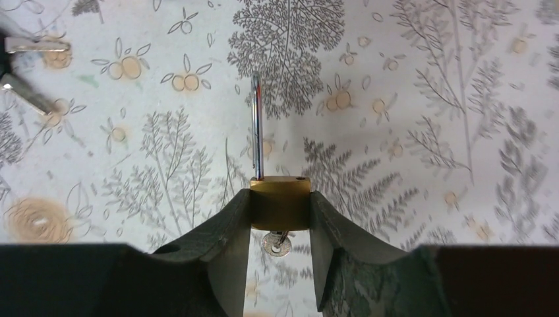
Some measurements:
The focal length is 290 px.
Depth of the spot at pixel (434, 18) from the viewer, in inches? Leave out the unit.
7

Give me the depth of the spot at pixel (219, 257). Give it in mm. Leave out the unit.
73

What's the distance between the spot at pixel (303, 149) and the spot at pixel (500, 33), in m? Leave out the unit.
0.14

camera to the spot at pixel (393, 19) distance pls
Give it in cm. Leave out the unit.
17

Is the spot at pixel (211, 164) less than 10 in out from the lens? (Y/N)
Y

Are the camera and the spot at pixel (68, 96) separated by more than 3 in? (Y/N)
Y

